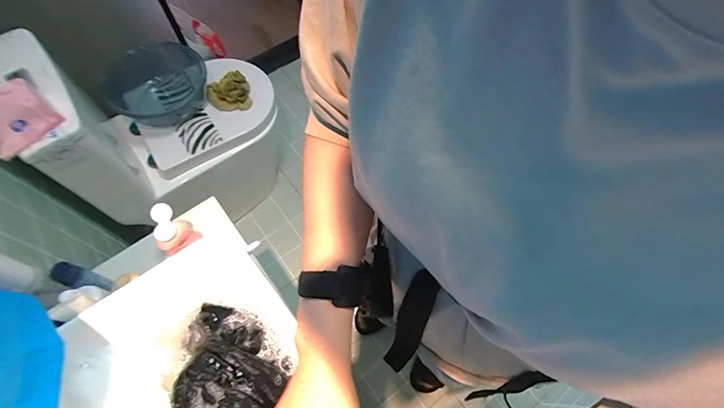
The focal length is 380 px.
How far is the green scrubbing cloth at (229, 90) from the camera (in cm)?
113.4
